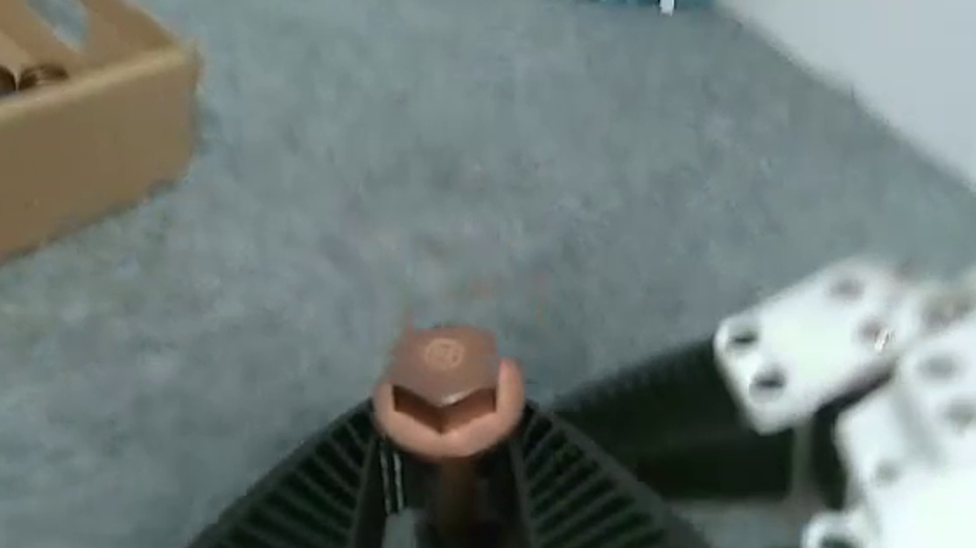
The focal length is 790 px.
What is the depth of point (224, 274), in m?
0.249
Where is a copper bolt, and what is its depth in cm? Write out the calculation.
Location: (447, 386)
Edges: (375, 403), (495, 446)
Apparent size = √((495 - 375)² + (446 - 403)²) = 127 px
Actual size ≈ 1.8 cm
Distance = focal length × actual size / apparent size = 790 × 1.8 / 127 = 11.2 cm
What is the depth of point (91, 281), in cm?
23.0
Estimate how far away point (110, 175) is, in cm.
24.4
